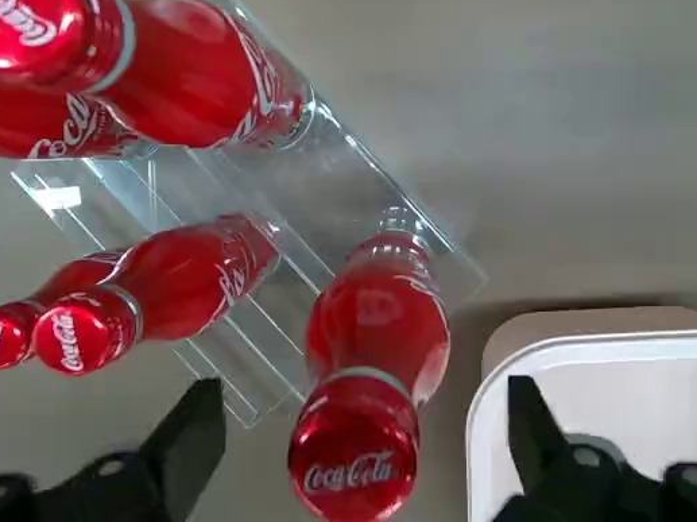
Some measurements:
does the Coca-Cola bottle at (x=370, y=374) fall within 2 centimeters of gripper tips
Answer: no
